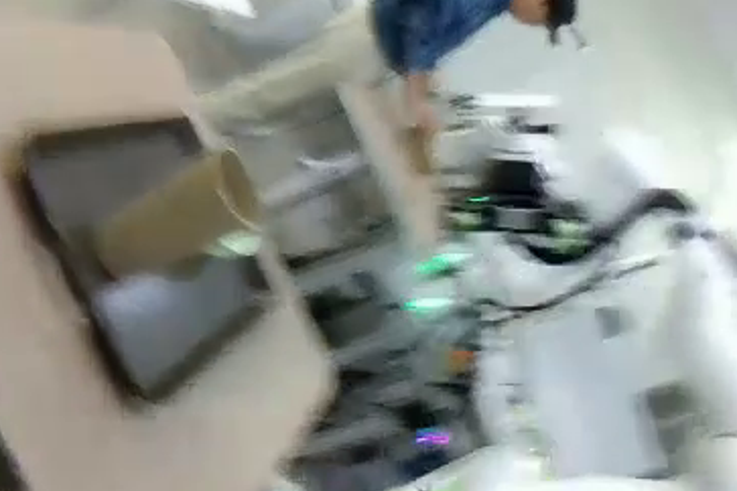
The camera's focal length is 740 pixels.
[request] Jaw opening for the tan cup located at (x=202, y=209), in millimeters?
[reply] 76 mm
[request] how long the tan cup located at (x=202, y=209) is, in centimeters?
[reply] 16 cm
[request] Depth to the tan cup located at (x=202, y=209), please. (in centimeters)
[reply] 65 cm
